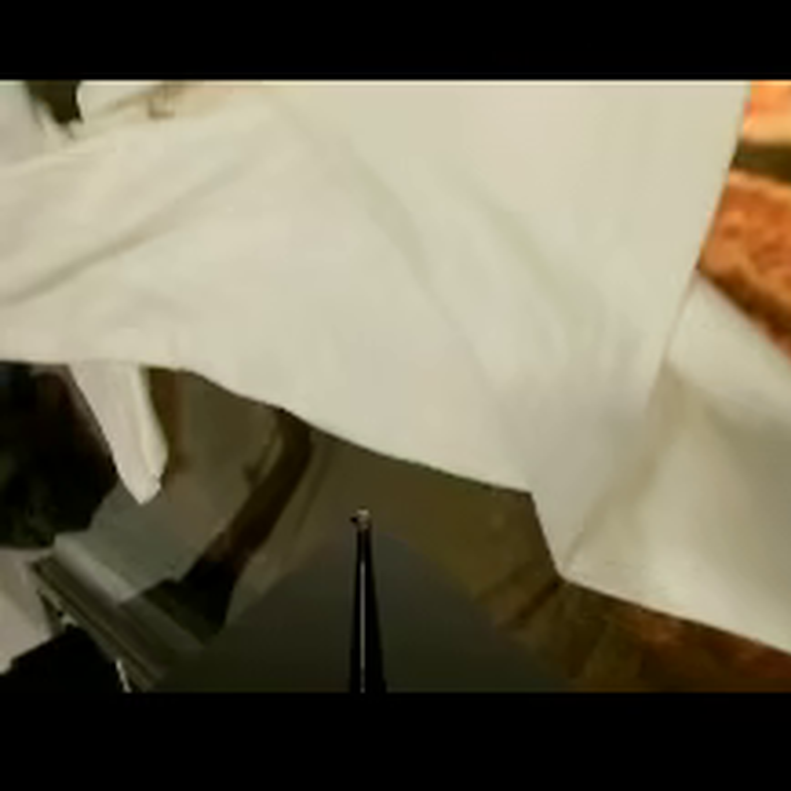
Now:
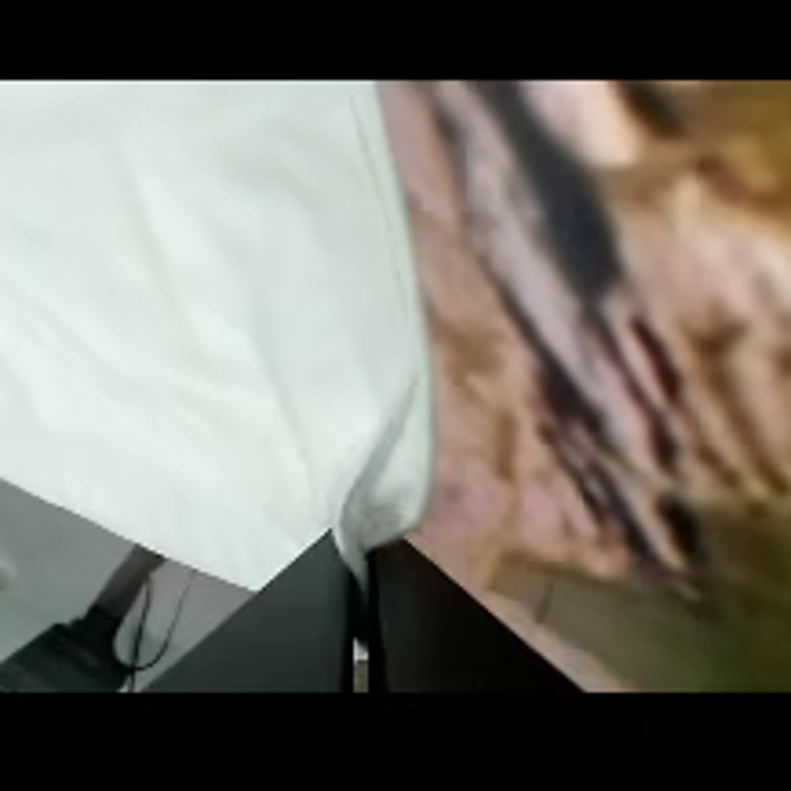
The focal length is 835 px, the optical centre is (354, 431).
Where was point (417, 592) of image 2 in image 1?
on the gripper
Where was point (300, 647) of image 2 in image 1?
on the gripper
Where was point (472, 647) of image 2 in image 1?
on the gripper
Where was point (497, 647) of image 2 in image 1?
on the gripper
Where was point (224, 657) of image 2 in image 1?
on the gripper
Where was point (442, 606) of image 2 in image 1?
on the gripper
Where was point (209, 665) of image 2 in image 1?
on the gripper
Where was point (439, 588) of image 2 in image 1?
on the gripper
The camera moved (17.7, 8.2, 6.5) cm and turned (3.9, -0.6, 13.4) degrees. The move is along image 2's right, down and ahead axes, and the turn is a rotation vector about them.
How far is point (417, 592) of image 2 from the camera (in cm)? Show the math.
Match in image 1: it moves with the camera, so can't triangulate
Estimated depth: about 15.4 cm
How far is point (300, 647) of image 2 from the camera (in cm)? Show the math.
Match in image 1: it moves with the camera, so can't triangulate
Estimated depth: about 13.3 cm
